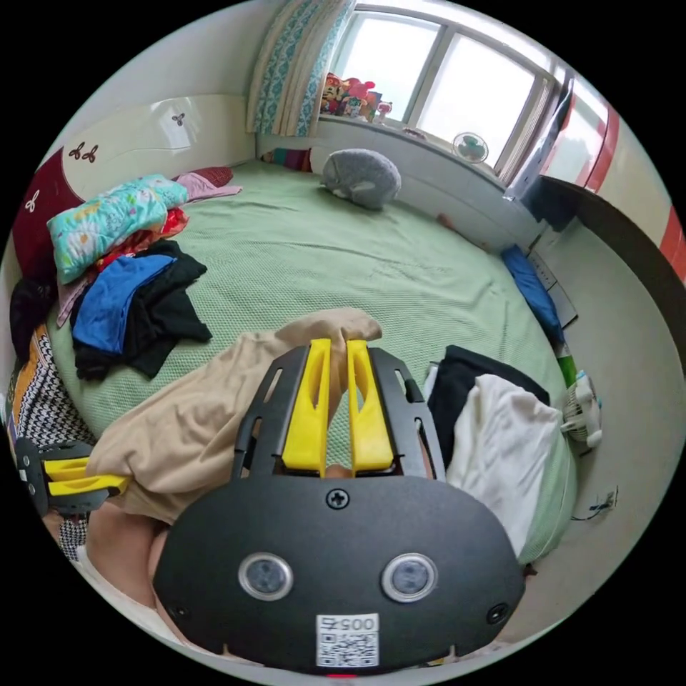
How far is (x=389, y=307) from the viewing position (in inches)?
18.05

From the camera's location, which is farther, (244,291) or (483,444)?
(244,291)

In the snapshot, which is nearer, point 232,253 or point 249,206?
point 232,253

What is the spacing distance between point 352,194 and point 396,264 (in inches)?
21.67

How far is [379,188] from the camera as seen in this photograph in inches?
29.52

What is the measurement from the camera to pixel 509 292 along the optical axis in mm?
751

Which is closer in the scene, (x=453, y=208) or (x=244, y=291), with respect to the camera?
(x=244, y=291)

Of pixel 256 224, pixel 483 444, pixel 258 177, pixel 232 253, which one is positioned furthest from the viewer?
pixel 258 177

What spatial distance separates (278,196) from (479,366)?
3.243ft

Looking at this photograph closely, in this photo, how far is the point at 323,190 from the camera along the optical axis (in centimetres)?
88.9

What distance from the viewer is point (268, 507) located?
41 millimetres

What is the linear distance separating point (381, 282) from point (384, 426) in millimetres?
487

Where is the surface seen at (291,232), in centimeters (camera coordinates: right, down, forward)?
(-16.7, -36.3, 56.0)

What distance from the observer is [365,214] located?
32.06 inches

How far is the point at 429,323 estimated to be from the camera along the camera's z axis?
465mm

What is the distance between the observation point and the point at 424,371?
0.378 meters

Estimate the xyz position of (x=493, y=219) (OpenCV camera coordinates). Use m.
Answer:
(0.994, -0.850, 0.936)

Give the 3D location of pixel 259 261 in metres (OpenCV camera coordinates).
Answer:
(-0.214, -0.219, 0.454)

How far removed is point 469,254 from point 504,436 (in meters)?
1.013

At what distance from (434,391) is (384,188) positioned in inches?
36.64

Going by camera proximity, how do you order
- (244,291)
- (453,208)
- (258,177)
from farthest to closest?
(453,208), (258,177), (244,291)

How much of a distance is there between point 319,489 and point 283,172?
155.4 centimetres

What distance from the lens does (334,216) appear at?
70.7cm
